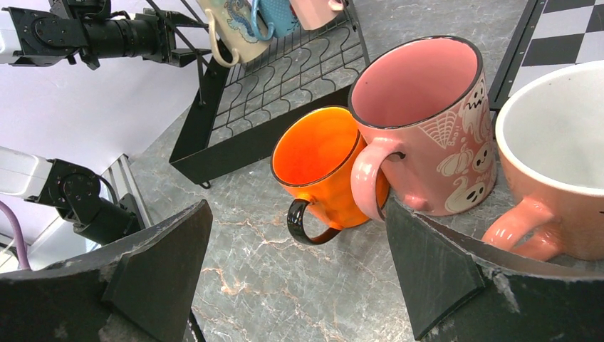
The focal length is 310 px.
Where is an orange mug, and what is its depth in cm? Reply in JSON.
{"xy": [320, 146], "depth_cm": 30.3}
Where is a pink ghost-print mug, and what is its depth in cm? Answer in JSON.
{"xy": [418, 101], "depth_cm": 25.0}
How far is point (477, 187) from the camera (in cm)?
23.0
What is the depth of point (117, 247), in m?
0.089
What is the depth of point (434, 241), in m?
0.095
